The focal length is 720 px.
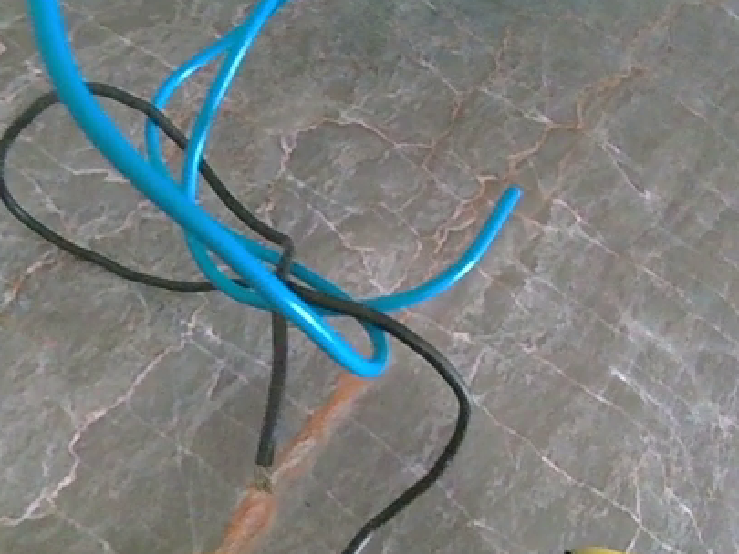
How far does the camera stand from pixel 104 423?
119 mm

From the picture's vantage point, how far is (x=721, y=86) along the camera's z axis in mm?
196

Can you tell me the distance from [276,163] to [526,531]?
3.43 inches

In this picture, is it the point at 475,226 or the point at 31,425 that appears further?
the point at 475,226

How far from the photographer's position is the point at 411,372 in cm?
13.8

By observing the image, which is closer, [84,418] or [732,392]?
[84,418]

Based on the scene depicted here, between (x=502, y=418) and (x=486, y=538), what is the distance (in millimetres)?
23

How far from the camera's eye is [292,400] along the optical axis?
12.9cm

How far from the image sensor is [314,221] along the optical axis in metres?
0.14

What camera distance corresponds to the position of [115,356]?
124 mm

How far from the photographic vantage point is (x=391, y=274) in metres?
0.14

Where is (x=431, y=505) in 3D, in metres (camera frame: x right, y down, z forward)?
(0.011, 0.042, 0.128)

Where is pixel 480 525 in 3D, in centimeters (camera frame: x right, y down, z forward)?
(2.0, 4.6, 12.9)

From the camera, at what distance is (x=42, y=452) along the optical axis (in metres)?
0.11

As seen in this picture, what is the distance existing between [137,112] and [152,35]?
0.02 m

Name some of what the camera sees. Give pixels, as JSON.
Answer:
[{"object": "cables", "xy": [265, 277]}]

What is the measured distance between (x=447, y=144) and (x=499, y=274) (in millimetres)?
32

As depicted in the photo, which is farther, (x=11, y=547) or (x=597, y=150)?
(x=597, y=150)
